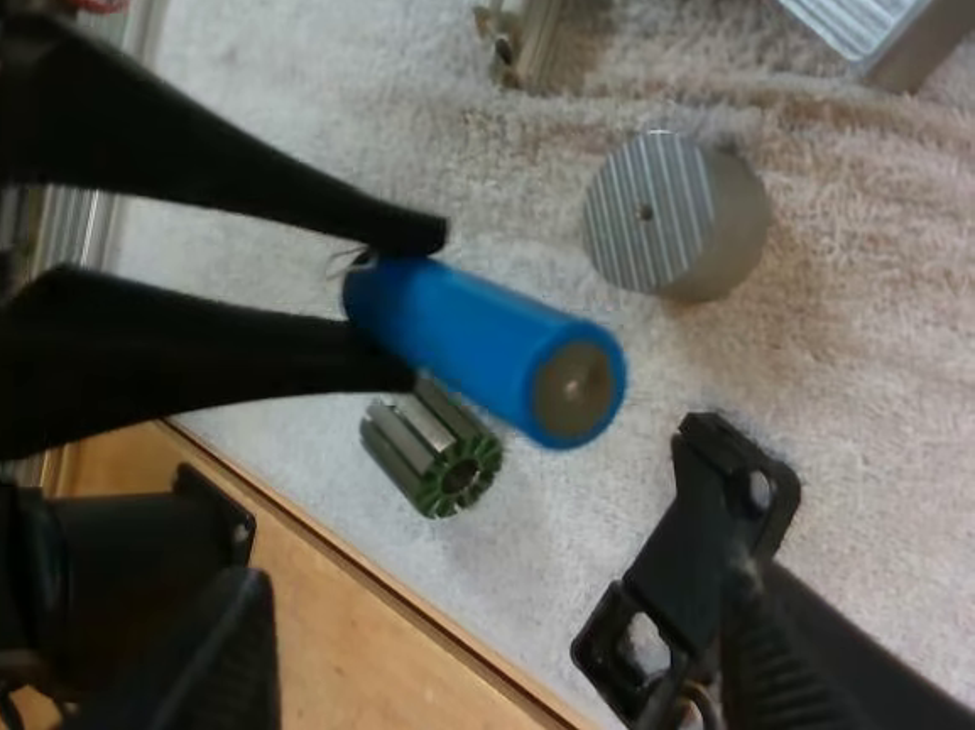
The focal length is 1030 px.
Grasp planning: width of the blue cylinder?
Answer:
17 mm
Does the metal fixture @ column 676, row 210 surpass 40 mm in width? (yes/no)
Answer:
yes
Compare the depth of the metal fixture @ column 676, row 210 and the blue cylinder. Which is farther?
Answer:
the metal fixture
